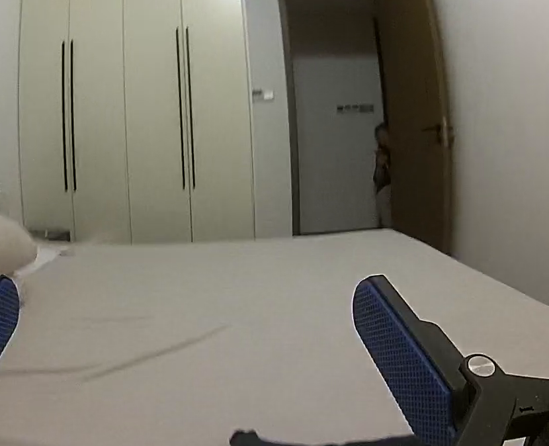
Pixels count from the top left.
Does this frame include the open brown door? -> yes
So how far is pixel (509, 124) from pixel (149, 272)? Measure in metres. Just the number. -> 1.92
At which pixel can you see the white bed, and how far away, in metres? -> (131, 396), 0.68 m
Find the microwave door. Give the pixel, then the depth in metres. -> not in this picture
